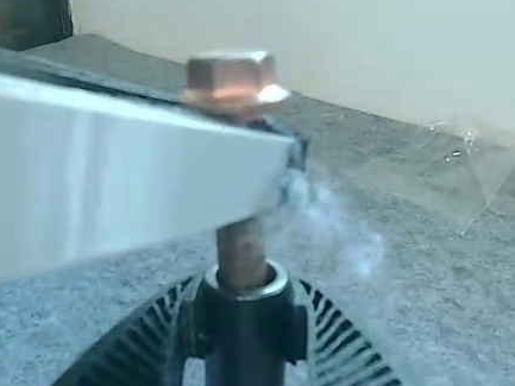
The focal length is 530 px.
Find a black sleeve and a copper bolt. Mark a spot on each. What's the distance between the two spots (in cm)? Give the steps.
Black sleeve: pixel (243, 356), depth ≈ 11.0 cm
Copper bolt: pixel (234, 86), depth ≈ 9.8 cm
Offset in the image plane ≈ 5.3 cm
Depth offset = 11.0 − 9.8 = 1.2 cm
Total distance = √(offset in the image plane² + depth offset²) = √(5.3² + 1.2²) = 5.4 cm
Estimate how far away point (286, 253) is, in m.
0.34
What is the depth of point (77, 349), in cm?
27.7
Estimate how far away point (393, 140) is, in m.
0.48
